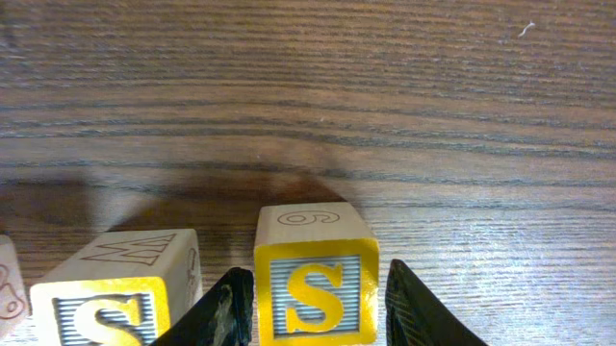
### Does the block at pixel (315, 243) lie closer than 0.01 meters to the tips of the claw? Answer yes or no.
no

